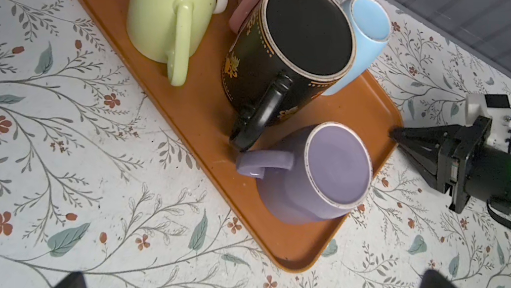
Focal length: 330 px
- After a horizontal mirror of the image, is the purple mug found to the left or right of the green handle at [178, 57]?
- left
- If I tell someone standing where the camera is to look left of the green handle to find the purple mug, is that correct advice?
- no
